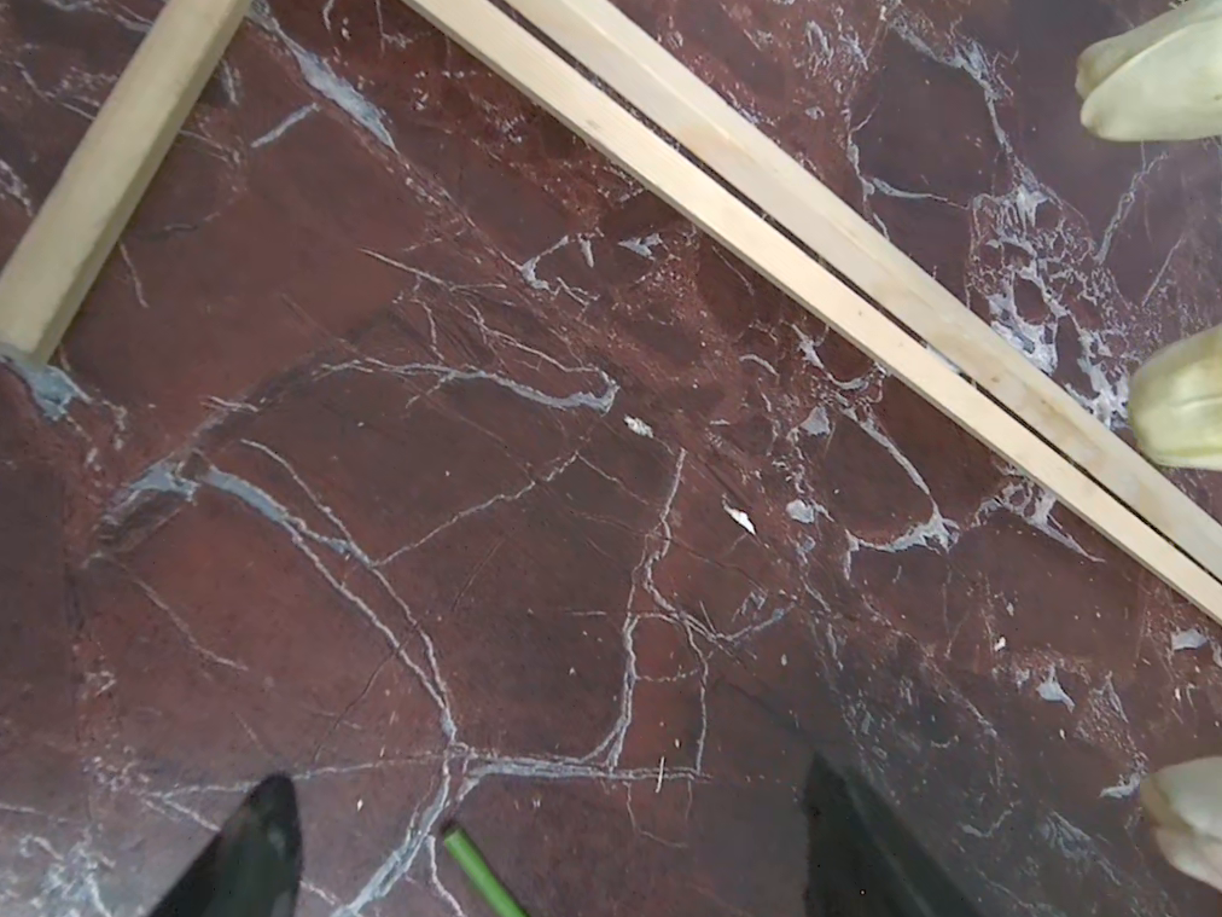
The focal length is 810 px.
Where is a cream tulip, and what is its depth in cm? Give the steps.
Pixel: (1216, 73)
Edge pixels: (1155, 18), (1210, 135)
Size in pixels = √((1210 − 1155)² + (135 − 18)²) = 129 px
Real size ≈ 3.2 cm
Distance = focal length × real size ÷ size in pixels = 810 × 3.2 ÷ 129 = 20.1 cm
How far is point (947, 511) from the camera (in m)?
0.328
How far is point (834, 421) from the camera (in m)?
0.305
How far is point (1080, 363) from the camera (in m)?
0.389
